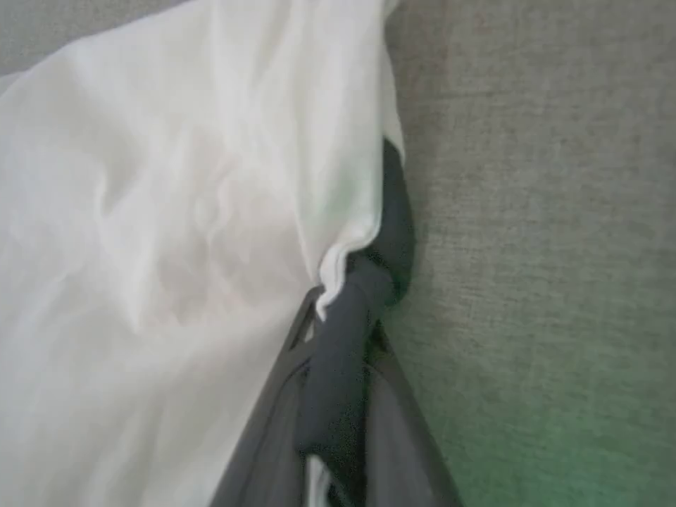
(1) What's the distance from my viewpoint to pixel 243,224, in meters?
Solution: About 0.095 m.
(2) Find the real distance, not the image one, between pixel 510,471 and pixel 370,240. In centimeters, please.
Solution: Close to 6.2 cm.
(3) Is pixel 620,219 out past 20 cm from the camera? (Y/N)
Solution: N
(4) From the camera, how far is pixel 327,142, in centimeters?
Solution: About 8.1 cm.
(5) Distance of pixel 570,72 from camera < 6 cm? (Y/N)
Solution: N
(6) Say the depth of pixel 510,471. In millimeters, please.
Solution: That's 78 mm.
